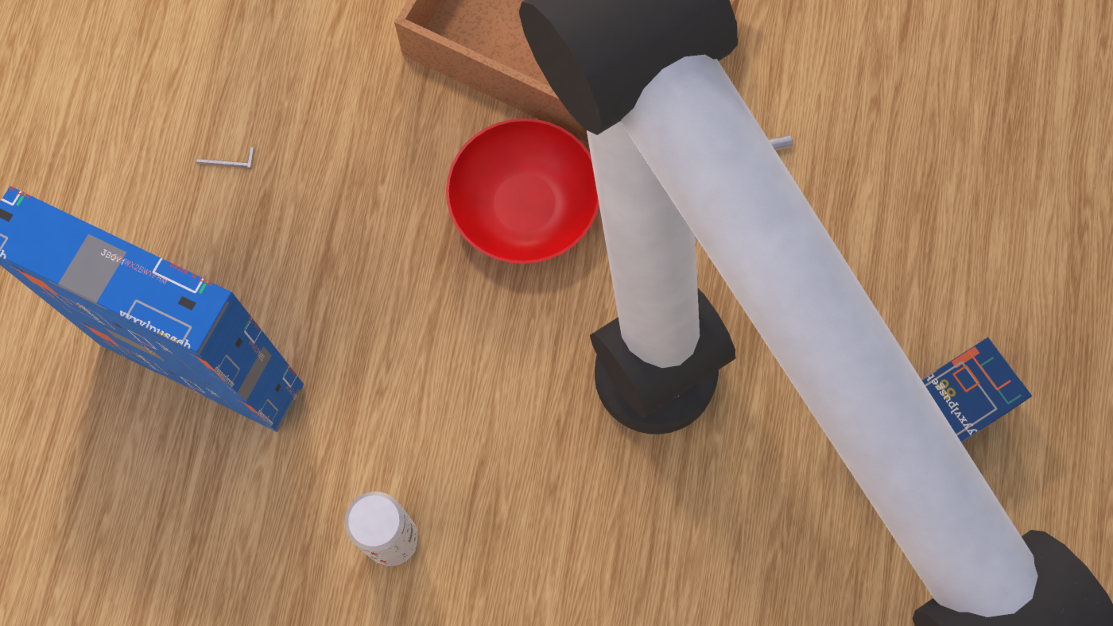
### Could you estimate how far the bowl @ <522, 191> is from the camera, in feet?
4.8

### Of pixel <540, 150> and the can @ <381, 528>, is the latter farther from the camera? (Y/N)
N

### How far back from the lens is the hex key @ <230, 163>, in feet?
4.9

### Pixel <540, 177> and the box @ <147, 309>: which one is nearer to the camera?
box @ <147, 309>

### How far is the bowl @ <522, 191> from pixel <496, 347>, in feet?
0.6

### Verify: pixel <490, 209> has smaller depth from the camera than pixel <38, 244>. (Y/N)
N

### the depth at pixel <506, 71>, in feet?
4.7

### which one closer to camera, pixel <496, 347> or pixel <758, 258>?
pixel <758, 258>

